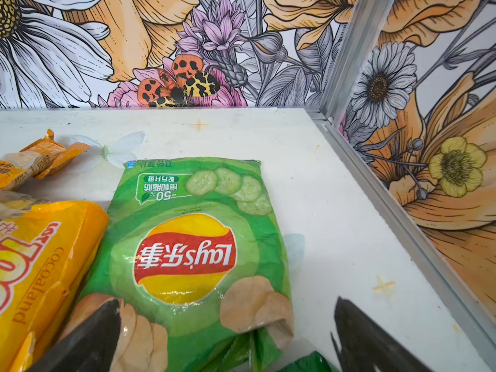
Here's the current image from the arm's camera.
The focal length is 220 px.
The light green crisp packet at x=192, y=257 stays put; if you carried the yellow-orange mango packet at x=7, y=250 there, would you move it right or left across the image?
right

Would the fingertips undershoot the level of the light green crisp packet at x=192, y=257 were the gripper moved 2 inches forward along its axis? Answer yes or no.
yes

